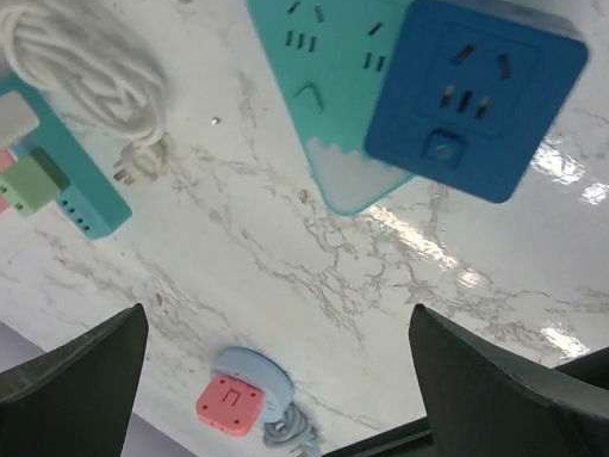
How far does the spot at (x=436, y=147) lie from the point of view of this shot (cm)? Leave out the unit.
17.3
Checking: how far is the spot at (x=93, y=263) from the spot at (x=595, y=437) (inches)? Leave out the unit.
22.8
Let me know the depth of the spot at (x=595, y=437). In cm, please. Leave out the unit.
6.1
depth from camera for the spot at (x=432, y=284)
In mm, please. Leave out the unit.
351
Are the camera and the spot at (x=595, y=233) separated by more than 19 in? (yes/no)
No.
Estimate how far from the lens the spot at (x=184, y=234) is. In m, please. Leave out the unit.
0.441
